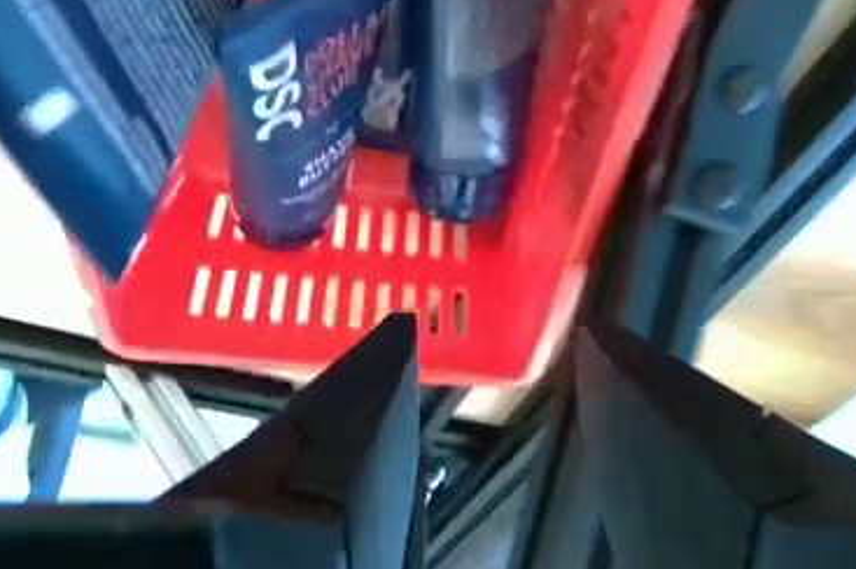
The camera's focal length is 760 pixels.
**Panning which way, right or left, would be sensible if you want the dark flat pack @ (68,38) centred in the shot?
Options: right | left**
left

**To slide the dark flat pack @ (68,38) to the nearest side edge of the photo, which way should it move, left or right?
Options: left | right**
left

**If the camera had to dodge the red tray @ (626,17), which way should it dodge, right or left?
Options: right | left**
left

